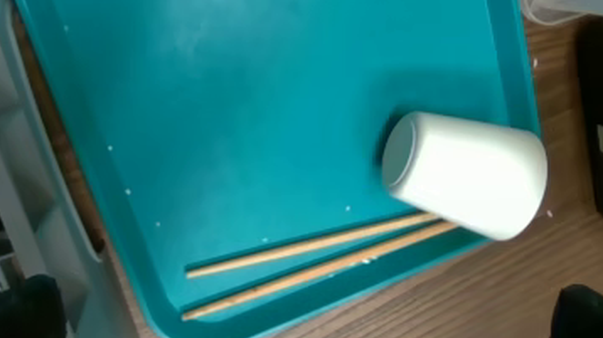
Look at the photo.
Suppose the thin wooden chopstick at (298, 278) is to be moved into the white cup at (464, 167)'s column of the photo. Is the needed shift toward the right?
yes
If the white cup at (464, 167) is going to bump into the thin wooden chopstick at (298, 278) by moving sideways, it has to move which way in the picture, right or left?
left
